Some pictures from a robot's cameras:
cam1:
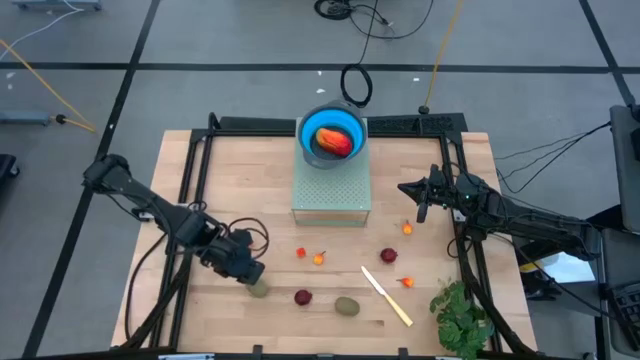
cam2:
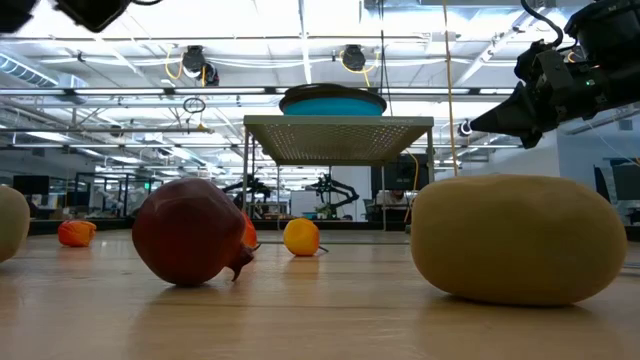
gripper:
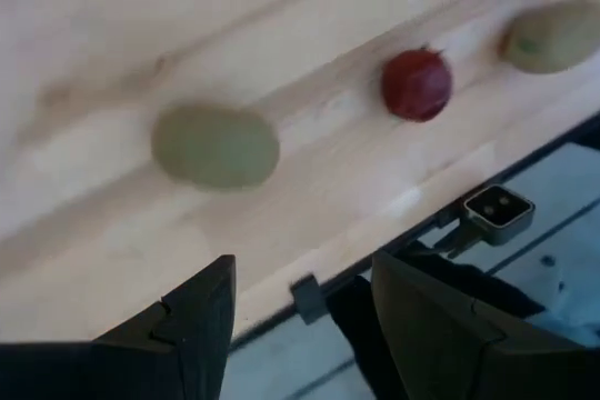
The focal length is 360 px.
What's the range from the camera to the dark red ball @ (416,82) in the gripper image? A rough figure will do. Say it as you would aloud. twenty-two centimetres
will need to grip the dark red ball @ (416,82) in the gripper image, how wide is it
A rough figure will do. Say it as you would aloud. four centimetres
